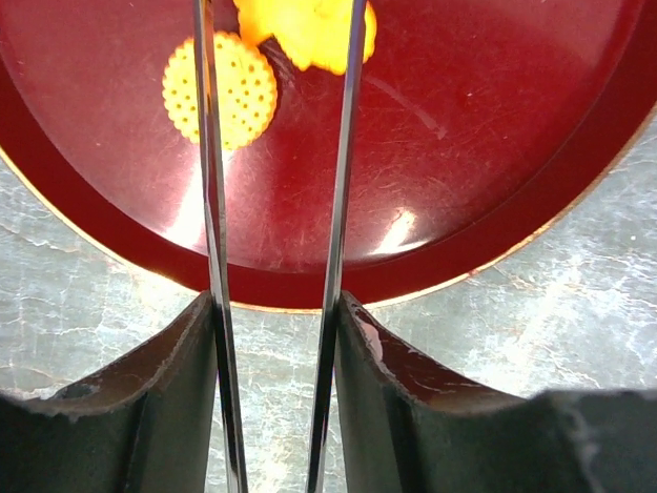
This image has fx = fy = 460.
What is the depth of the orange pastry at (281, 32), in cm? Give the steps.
Real span ≈ 4.3 cm
Endpoints: (241, 32), (349, 32)
Span in pixels = 349 - 241 = 108 px
Depth = focal length * real span / span in pixels = 460 * 4.3 / 108 = 18.3 cm
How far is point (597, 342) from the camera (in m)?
0.239
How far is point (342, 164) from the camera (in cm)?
20.8
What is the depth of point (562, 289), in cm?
23.0
